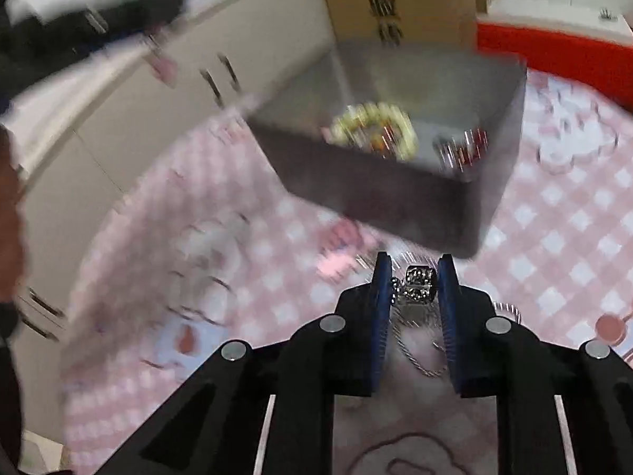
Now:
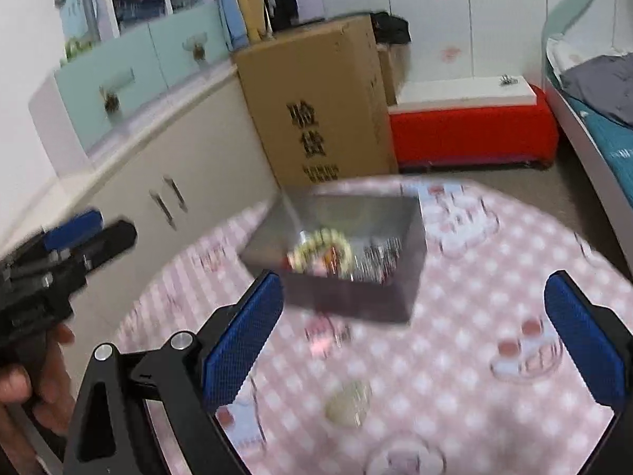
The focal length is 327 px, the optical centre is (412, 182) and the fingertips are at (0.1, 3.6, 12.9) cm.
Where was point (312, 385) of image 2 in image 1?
[308, 319]
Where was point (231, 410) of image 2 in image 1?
[199, 329]
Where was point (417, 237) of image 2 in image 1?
[511, 131]
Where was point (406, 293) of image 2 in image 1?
[482, 206]
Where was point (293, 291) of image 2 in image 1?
[320, 176]
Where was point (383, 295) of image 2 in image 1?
[450, 198]
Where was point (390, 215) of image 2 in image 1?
[477, 98]
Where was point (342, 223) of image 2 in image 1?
[407, 102]
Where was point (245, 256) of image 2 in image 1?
[263, 117]
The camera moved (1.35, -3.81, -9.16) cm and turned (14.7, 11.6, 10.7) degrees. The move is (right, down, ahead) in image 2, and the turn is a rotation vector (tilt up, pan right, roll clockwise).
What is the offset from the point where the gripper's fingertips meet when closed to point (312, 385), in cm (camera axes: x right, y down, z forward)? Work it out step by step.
Match in image 1: (308, 319)
Lens distortion: too large to triangulate
Depth ≈ 21.1 cm
Right of the camera ≈ -7.8 cm
Down from the camera ≈ 15.9 cm
Offset = (right, down, depth) − fingertips = (-7.8, 15.9, 21.1) − (0.1, 3.6, 12.9) = (-7.9, 12.3, 8.2) cm
Between the fingers? no
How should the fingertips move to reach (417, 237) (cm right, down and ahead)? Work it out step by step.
Match in image 1: (511, 131)
Lens distortion: too large to triangulate
Depth ≈ 27.0 cm
Right of the camera = (x − centre x) × depth ÷ focal length = (417 − 412) × 27.0 ÷ 327 = 0.4 cm
Down from the camera = (y − centre y) × depth ÷ focal length = (237 − 182) × 27.0 ÷ 327 = 4.5 cm
Offset = (right, down, depth) − fingertips = (0.4, 4.5, 27.0) − (0.1, 3.6, 12.9) = (0.3, 0.9, 14.1) cm
Between the fingers? no
